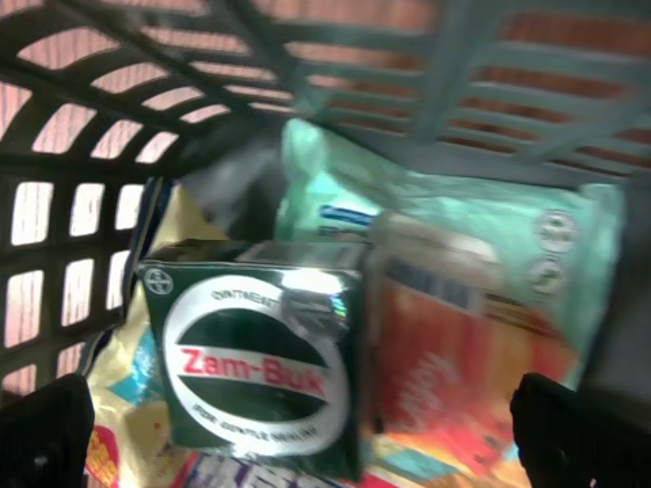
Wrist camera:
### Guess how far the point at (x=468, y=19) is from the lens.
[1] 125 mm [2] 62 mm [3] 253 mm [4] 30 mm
2

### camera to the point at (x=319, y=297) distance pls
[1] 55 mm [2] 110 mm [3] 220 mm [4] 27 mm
2

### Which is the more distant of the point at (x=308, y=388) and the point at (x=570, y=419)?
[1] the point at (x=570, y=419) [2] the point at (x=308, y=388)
2

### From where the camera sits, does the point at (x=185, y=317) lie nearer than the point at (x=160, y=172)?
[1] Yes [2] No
1

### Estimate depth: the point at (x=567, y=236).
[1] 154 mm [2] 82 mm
1

